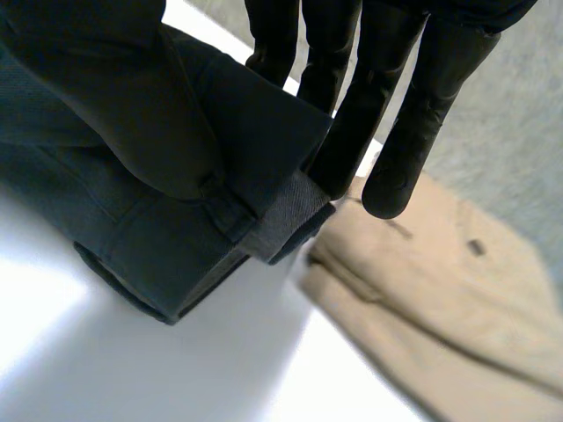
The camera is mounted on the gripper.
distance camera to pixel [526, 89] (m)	0.537
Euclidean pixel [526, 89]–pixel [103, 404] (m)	0.664
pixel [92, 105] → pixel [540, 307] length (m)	0.350
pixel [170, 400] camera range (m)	0.145
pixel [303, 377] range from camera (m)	0.185
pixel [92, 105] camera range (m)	0.070
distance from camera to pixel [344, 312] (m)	0.223
